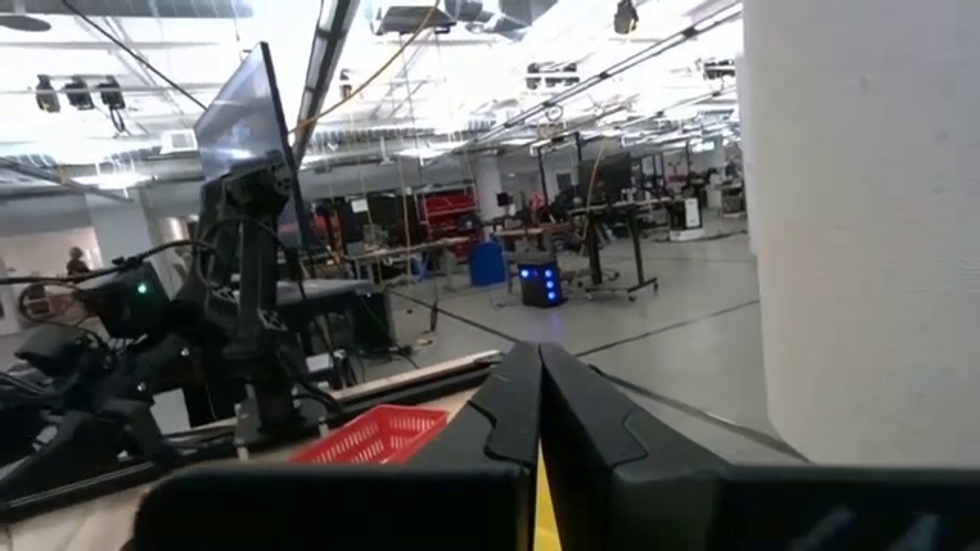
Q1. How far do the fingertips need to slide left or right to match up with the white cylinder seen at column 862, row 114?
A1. right 10.3 cm

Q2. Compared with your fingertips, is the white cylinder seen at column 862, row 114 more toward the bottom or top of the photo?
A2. top

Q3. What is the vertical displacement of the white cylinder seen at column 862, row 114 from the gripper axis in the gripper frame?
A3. up 5.0 cm

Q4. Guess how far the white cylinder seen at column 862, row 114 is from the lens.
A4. 15.0 cm

